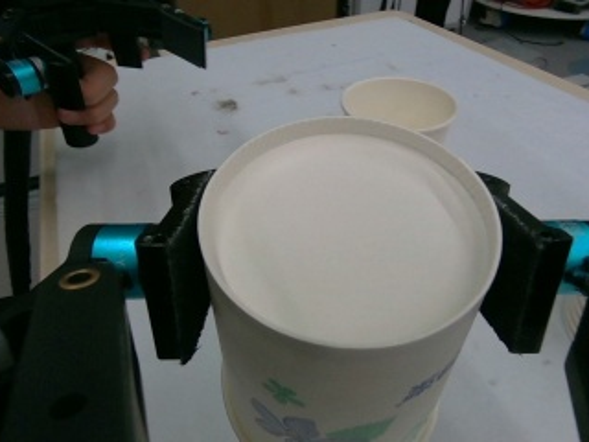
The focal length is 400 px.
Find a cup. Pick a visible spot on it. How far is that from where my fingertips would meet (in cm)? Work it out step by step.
Where the fingertips would meet: at (335, 243), depth ≈ 11.2 cm
Cup: at (402, 102), depth ≈ 27.4 cm
Ahead = object depth − fingertip depth = 27.4 − 11.2 = 16.2 cm
Right of the fingertips ≈ 5.9 cm
Down from the fingertips ≈ -8.8 cm
Straight-line distance = √(ahead² + right² + down²) = √(16.2² + 5.9² + (-8.8)²) = 19.4 cm
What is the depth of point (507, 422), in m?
0.183
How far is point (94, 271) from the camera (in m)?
0.068
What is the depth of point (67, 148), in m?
0.365
